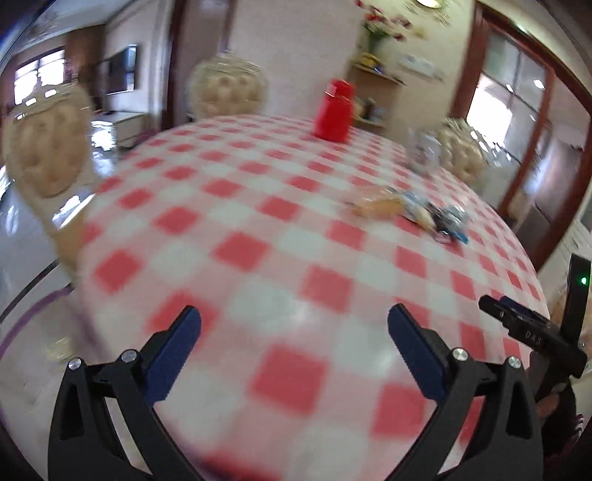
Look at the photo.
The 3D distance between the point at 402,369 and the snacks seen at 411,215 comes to three hundred seventeen millimetres.
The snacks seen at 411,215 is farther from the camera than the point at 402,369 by two hundred twenty-six millimetres.
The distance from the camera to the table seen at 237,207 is three hundred forty-one millimetres.
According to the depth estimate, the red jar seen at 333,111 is six hundred eighty-five millimetres from the camera.
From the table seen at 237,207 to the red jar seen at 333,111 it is five hundred seventy-two millimetres.
